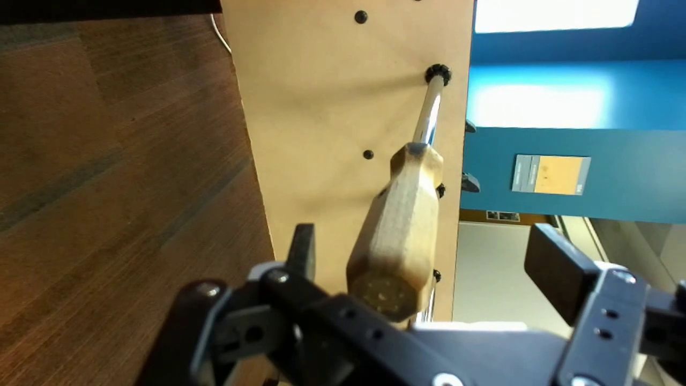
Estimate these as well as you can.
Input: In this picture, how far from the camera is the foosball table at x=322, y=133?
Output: About 53.3 centimeters.
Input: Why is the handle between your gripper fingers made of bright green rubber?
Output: It isn't green rubber; the handle is made of light tan wood.
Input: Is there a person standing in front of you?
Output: No, there is no person in view.
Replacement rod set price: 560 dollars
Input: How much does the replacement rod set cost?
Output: The replacement rod set costs 560 dollars.
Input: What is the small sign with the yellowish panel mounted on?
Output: The blue wall
